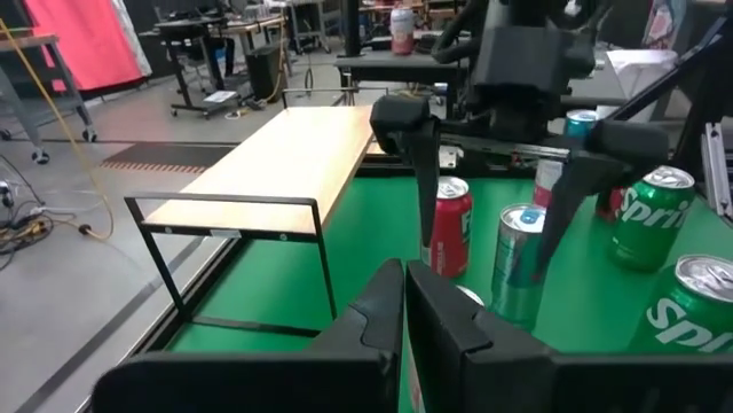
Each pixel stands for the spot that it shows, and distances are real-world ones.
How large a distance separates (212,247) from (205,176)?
5.790ft

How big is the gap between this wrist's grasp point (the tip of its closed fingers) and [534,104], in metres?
0.177

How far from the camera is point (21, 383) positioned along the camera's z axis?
1.400 meters

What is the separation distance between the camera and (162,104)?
15.730ft

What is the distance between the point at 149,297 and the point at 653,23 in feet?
14.558

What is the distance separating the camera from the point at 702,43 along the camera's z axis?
1.849ft

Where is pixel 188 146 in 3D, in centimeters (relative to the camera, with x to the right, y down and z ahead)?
(-171.4, -60.2, 349.3)

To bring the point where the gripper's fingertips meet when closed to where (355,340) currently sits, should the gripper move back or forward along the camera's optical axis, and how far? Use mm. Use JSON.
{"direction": "back", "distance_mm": 48}

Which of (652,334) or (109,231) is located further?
(109,231)

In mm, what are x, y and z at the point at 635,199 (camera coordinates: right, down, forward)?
(317, -13, 439)

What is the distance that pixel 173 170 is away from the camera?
302.3 centimetres

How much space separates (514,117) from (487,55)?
1.90 inches

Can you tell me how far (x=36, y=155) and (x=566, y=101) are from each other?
174.24 inches

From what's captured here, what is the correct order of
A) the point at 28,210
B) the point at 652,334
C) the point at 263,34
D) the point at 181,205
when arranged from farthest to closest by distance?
1. the point at 263,34
2. the point at 28,210
3. the point at 181,205
4. the point at 652,334

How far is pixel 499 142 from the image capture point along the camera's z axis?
0.846 feet

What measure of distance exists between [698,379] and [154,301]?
2041 mm

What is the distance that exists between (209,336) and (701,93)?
0.809m

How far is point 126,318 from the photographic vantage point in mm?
1648

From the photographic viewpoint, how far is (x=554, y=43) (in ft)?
0.642

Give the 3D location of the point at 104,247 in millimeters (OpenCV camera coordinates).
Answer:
(-1551, 218, 2152)

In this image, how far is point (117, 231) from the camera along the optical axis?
229.2 cm

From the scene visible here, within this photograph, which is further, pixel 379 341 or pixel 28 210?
pixel 28 210

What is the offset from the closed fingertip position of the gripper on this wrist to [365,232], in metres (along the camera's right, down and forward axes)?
(-0.016, 0.017, 0.492)

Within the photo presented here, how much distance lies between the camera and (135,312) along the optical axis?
1679mm

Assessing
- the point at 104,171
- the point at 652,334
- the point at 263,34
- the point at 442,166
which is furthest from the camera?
the point at 263,34

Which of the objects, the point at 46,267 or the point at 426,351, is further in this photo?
the point at 46,267

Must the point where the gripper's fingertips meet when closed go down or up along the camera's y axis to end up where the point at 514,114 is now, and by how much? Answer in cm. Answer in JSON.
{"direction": "up", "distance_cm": 8.2}
